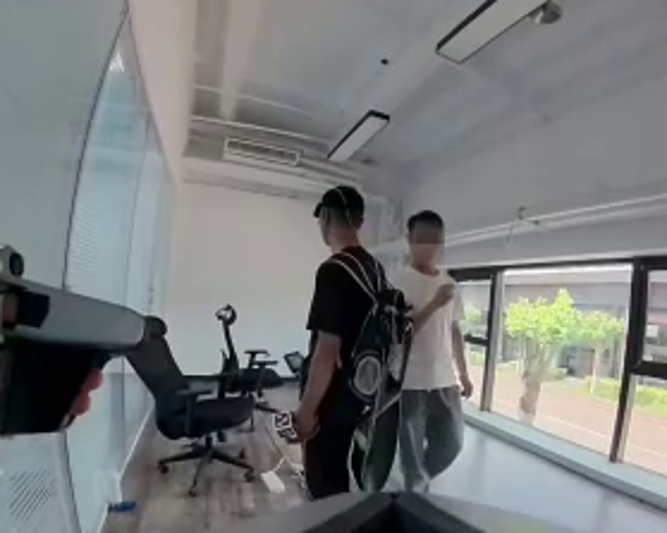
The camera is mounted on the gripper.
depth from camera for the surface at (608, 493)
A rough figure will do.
That's 1.67 metres.
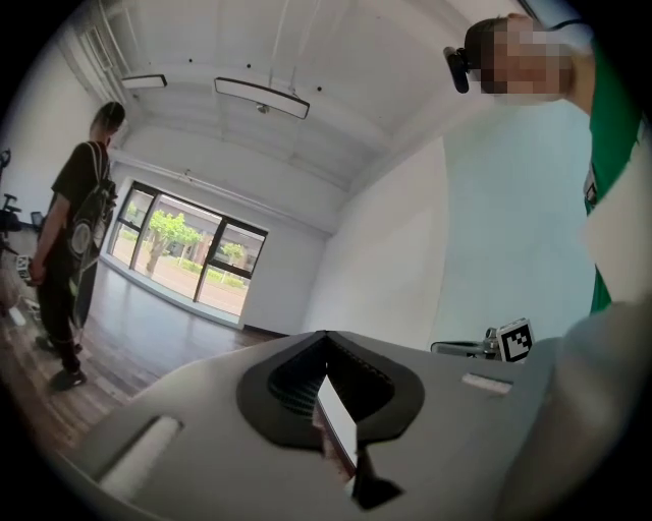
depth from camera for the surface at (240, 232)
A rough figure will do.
That's 2.49 metres.
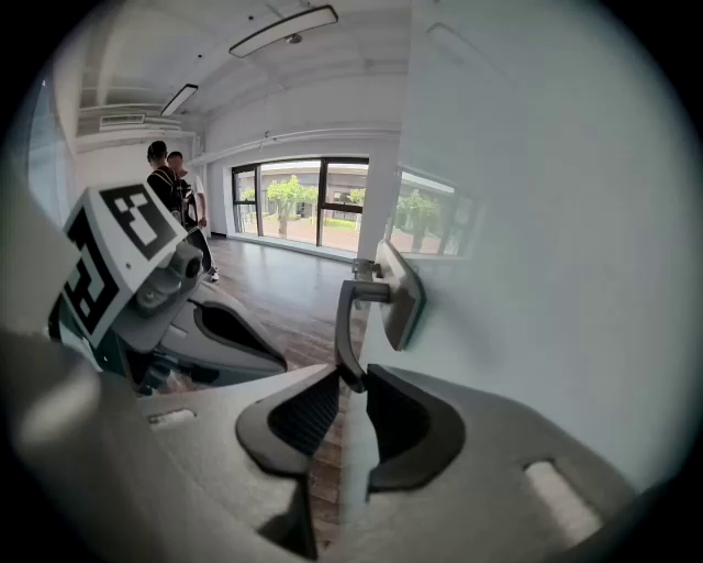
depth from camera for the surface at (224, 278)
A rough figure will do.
That's 1.93 metres.
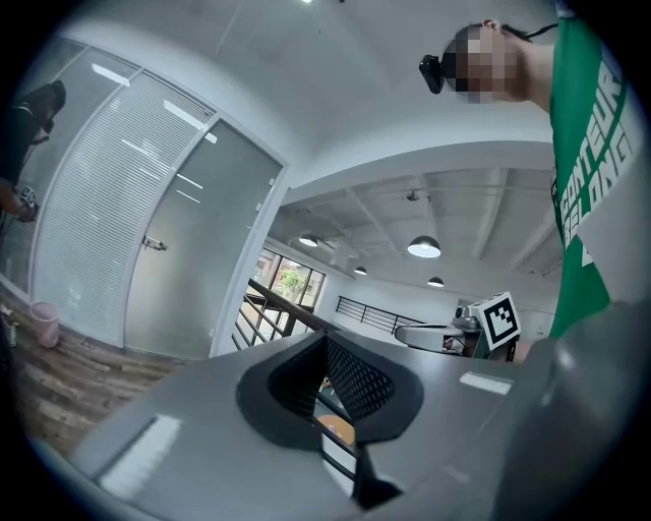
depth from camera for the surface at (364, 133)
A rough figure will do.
That's 1.24 metres.
